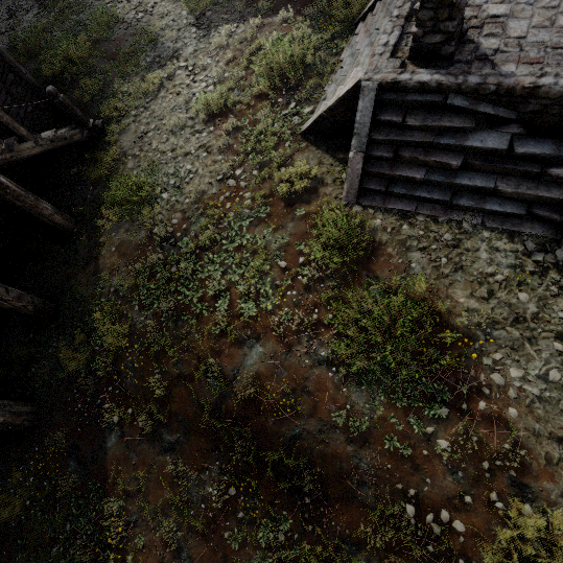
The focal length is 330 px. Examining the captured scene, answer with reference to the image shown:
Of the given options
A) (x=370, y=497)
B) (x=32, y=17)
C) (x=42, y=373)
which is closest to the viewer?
(x=370, y=497)

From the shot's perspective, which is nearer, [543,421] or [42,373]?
[543,421]

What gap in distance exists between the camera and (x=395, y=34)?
614 centimetres

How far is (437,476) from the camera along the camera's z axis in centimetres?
513

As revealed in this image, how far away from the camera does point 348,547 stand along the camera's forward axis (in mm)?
5549

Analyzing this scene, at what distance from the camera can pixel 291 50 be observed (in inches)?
337

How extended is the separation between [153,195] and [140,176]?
0.81 metres

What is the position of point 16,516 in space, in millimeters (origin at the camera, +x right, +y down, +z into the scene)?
(-5251, 4612, 6538)

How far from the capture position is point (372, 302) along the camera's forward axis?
567 centimetres

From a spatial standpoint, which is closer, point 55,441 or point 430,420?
point 430,420

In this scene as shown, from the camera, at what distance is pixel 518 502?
15.2ft

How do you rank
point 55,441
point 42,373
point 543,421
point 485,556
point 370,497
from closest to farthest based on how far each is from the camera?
point 485,556 → point 543,421 → point 370,497 → point 55,441 → point 42,373

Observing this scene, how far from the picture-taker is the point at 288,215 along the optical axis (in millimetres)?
7290

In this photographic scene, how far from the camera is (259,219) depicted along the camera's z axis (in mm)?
7453

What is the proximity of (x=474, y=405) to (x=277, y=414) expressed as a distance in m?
3.06

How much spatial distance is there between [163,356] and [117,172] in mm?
5845

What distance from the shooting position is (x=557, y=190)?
18.3ft

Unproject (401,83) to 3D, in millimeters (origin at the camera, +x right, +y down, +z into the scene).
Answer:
(2063, -3458, 5750)

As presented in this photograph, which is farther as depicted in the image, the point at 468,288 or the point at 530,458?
the point at 468,288

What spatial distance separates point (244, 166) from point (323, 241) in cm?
302

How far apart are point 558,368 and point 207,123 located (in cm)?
919

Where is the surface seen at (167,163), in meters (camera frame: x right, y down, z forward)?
(-3.19, -3.30, 8.92)

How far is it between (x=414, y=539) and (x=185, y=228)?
710 cm
